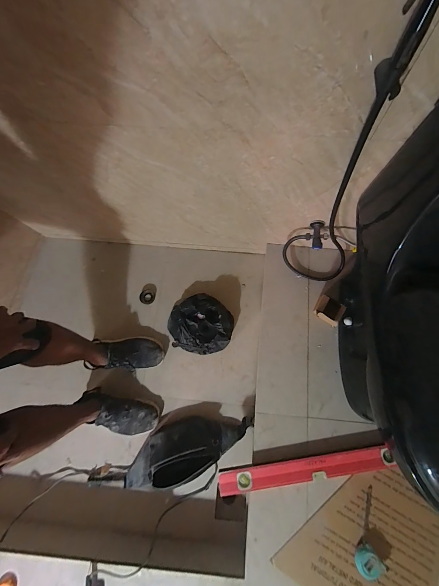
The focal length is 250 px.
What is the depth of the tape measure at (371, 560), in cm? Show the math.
Endpoints: (356, 547), (379, 578)
Physical size ≈ 10.3 cm
Size in the image = √((379 - 356)² + (578 - 547)²) = 39 px
Depth = focal length · physical size / size in the image = 250 · 10.3 / 39 = 66.0 cm
